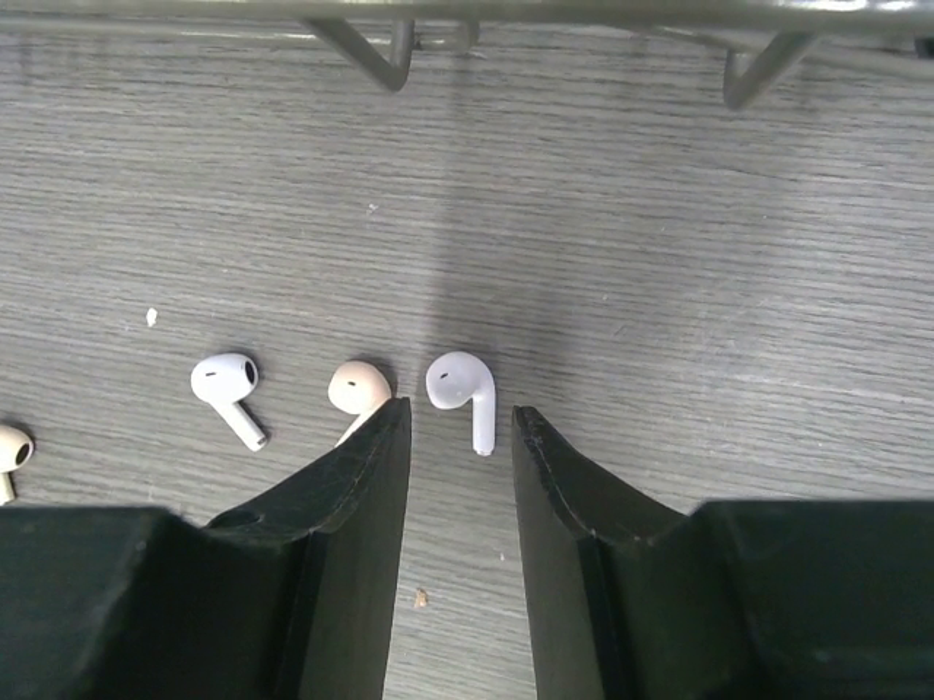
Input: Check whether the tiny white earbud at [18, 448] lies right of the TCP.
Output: no
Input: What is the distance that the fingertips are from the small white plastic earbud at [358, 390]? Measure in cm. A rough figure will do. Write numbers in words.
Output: three centimetres
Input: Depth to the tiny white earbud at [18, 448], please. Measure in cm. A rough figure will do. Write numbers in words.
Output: nineteen centimetres
